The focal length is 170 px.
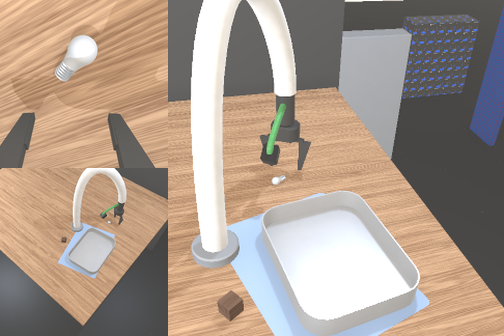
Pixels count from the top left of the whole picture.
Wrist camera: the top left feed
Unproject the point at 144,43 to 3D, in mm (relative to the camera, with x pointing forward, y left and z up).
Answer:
(121, -42, 28)

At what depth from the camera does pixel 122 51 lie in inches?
4.89

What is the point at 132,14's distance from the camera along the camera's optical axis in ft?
0.358

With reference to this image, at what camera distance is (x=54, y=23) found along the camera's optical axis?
0.110 metres

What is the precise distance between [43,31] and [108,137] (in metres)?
0.127

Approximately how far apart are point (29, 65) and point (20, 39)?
0.021 m

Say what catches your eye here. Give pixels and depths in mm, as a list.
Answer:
- bulb (77, 56): 104 mm

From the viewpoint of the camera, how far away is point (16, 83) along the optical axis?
13.6 centimetres

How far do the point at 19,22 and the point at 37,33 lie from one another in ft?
0.041

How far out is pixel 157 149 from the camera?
19.9 centimetres

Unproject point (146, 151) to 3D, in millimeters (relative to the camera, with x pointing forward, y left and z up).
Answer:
(201, -72, -78)

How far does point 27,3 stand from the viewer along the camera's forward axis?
0.102 metres

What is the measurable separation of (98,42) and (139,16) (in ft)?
0.098

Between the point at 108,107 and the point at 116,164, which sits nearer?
the point at 108,107

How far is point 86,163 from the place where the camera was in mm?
212

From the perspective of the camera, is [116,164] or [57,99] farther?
[116,164]

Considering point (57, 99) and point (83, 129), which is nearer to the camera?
point (57, 99)

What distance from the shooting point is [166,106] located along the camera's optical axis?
0.158m
